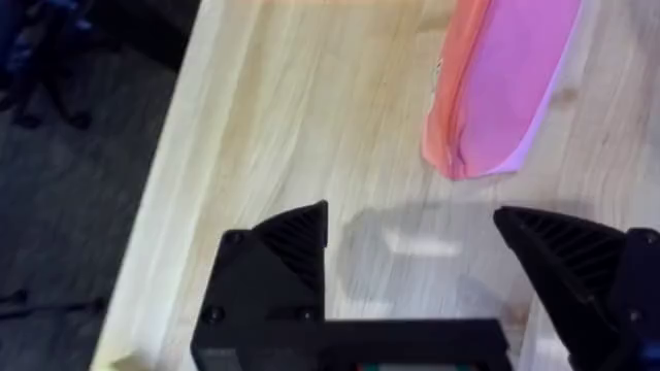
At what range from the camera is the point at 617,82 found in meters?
0.280

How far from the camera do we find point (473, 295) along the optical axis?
0.293 metres

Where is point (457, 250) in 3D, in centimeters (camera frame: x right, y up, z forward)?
(10.5, -5.0, 30.3)

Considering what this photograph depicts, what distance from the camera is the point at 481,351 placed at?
7.9 cm

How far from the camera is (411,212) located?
1.053ft

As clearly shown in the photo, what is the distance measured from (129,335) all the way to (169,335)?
2.22 inches

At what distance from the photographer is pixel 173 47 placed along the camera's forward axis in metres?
1.369

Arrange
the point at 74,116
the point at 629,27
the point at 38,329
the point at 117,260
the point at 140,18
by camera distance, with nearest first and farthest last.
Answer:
the point at 629,27 < the point at 140,18 < the point at 117,260 < the point at 38,329 < the point at 74,116

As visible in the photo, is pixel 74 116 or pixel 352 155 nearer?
pixel 352 155

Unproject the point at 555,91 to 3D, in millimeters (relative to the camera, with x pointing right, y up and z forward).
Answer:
(179, 77, 295)

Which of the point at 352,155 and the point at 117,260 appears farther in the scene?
the point at 117,260

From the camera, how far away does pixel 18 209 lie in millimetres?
1955

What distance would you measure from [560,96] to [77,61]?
2305mm

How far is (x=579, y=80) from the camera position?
29.0 cm

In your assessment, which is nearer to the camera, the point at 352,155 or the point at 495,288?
the point at 495,288

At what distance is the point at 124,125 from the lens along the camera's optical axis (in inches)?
69.26

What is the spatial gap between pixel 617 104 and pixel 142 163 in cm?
174.2

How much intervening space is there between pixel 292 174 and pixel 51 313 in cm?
195.1

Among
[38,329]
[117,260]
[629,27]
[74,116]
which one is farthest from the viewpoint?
[74,116]

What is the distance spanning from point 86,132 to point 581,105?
6.891 feet

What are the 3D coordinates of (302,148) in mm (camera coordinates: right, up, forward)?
(-24, 40, 371)

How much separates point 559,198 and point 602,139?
0.053m

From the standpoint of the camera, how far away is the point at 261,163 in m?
0.386
